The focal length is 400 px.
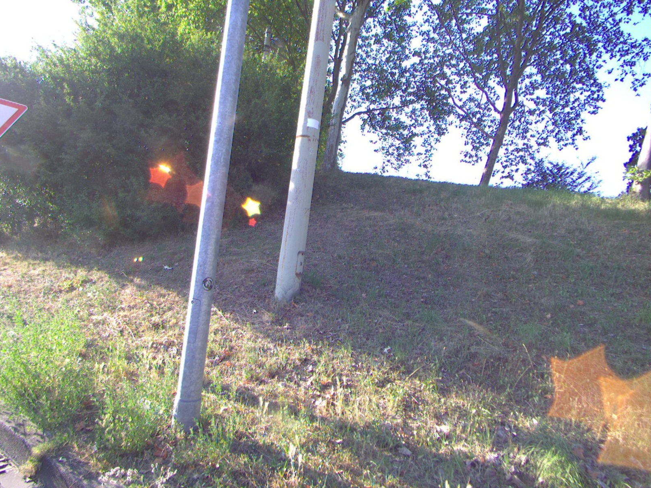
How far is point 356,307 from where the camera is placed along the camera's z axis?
5.46 m

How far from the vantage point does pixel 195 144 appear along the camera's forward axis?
372 inches

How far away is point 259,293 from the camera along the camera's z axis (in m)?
5.85

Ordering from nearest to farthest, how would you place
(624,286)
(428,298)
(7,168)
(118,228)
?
(428,298), (624,286), (118,228), (7,168)

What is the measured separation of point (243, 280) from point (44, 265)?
4.65 m

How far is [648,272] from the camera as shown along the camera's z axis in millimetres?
6629

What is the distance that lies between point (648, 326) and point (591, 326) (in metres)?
0.77

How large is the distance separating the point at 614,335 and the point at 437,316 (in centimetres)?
199

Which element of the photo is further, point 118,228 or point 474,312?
point 118,228

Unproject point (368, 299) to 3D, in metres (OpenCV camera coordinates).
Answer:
(0.61, 0.77, 5.69)

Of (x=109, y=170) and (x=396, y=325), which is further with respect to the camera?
(x=109, y=170)

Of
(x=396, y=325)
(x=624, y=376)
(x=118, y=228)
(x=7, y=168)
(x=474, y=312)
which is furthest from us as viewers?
(x=7, y=168)

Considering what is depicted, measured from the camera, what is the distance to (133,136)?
8.71 metres

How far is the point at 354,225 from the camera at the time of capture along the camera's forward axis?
30.7 feet

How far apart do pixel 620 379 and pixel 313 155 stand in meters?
4.25

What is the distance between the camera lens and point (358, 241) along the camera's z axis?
8284 millimetres

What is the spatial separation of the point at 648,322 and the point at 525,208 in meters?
5.30

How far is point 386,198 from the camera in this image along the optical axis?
1149 cm

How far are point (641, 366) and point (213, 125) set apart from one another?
460 centimetres

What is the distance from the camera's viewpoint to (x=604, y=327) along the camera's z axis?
4937mm

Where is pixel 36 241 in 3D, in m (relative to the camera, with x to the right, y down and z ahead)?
(-7.04, -0.05, 9.52)

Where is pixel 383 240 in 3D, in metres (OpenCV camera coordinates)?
(1.18, -0.06, 8.18)

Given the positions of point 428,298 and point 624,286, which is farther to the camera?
point 624,286
